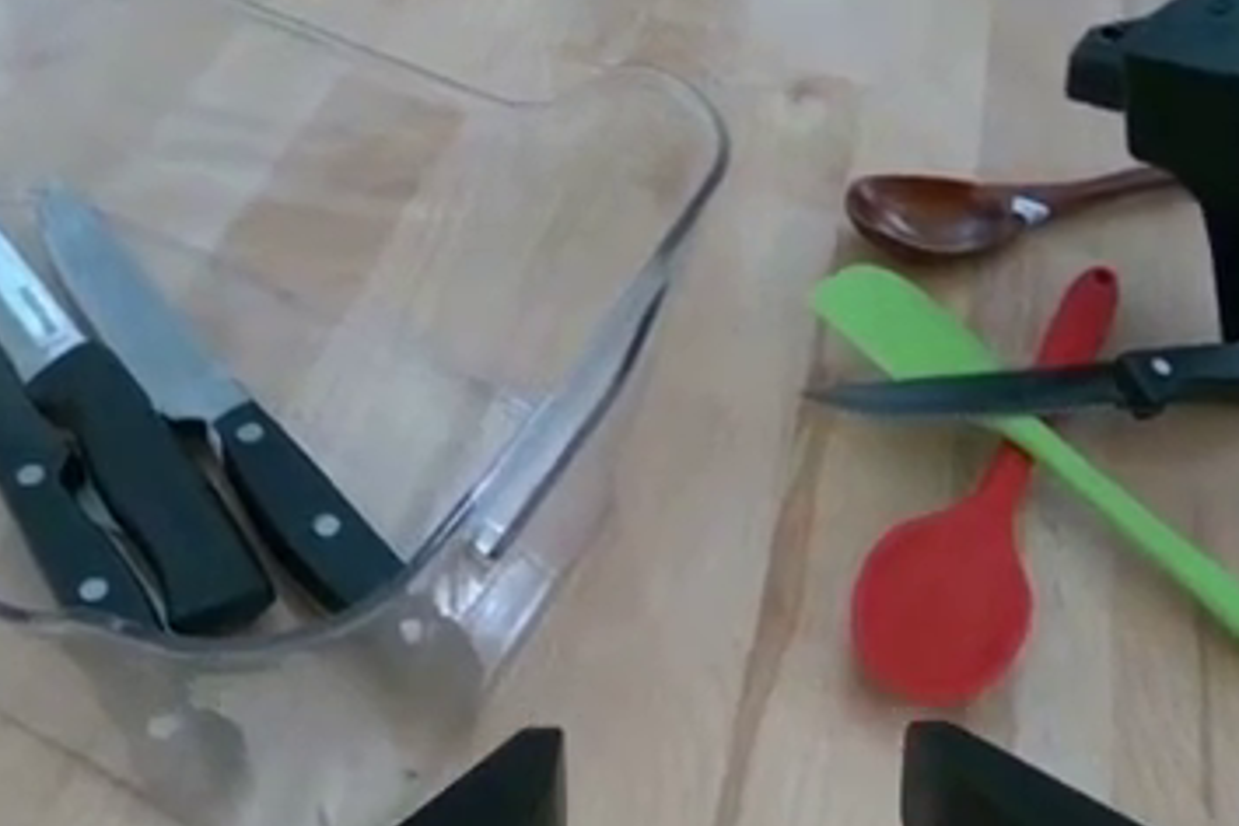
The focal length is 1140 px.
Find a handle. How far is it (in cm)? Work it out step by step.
Pixel: (313, 530)
Edges: (263, 539), (328, 481)
Size in the image = sqrt((328 - 263)^2 + (539 - 481)^2) = 87 px
Real size: about 2.0 cm
Distance from the camera = focal length * real size / size in the image = 1140 * 2.0 / 87 = 26.2 cm
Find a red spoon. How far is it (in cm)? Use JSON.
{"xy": [943, 593], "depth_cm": 27.4}
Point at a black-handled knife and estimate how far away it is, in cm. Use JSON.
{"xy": [1153, 379], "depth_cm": 32.2}
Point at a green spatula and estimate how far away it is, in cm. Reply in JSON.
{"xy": [873, 306], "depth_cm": 32.2}
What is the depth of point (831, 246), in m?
0.374
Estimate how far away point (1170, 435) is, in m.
0.337
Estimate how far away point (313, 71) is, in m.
0.399
